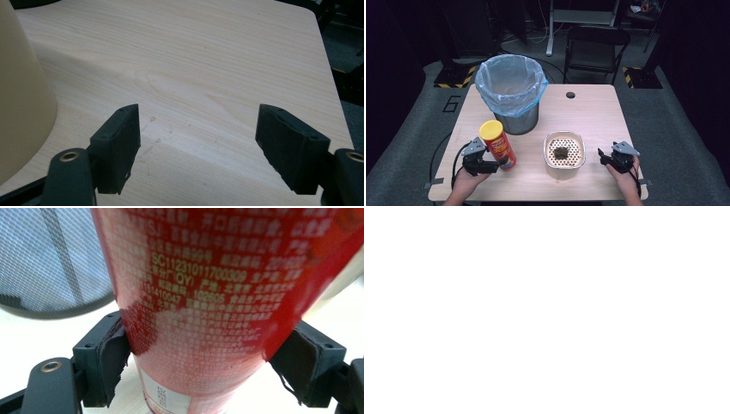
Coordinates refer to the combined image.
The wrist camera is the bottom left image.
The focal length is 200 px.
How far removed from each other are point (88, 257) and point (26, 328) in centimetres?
10.9

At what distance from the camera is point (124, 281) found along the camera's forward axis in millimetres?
50

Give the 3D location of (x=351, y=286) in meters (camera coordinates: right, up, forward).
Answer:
(0.289, 0.042, 0.341)

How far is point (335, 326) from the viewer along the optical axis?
0.894 feet

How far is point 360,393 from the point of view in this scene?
0.06 meters

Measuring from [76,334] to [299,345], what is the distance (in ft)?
0.70

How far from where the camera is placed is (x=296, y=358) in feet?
0.26

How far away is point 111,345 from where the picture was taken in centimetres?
7.6

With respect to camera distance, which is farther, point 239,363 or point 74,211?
point 74,211

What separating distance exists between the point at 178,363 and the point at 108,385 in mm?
31

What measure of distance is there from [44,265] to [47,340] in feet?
0.26

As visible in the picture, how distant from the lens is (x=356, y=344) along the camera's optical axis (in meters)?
0.26

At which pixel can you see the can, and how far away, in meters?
(216,295), 0.043 meters

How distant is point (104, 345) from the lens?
7.1 centimetres

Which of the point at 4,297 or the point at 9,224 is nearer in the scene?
the point at 9,224

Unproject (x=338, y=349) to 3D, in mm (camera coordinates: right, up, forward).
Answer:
(54, -13, 69)

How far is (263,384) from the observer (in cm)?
20.6

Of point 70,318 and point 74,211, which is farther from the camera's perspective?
point 70,318
